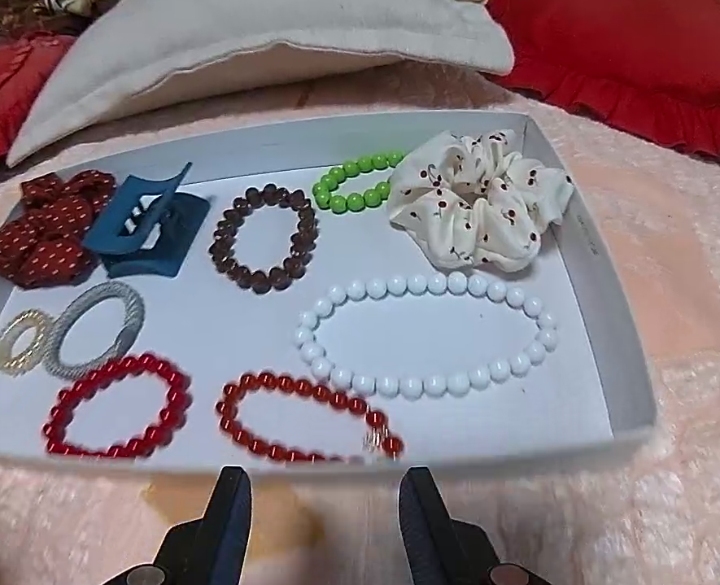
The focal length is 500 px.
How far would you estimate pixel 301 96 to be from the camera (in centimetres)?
38.7

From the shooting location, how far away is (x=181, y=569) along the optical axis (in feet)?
0.246

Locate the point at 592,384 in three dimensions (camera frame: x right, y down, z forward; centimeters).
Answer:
(9.9, 3.6, 19.3)

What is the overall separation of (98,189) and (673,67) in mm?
425

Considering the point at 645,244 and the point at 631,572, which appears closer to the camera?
the point at 631,572

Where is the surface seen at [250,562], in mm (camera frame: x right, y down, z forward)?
(-38, 95, 156)

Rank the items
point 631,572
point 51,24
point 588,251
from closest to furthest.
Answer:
point 631,572, point 588,251, point 51,24

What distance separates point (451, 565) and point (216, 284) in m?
0.198

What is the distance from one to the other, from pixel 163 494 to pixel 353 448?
0.078 meters

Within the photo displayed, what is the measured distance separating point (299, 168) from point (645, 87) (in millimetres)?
271

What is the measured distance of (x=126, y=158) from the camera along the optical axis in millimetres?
299

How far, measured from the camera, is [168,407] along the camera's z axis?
19.7 centimetres

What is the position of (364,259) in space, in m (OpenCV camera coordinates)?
(0.003, -0.016, 0.248)

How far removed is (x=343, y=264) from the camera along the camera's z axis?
0.811ft

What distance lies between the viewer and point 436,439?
0.183 metres

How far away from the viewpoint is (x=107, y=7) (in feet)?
2.162

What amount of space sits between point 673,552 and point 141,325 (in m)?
0.257

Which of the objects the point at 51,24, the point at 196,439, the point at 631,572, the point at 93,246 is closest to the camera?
the point at 631,572

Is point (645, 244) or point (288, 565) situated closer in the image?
point (288, 565)

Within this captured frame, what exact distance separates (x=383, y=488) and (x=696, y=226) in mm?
241

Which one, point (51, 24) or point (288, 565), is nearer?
point (288, 565)

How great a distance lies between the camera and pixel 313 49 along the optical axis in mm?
312

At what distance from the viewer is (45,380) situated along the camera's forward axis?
0.218 meters
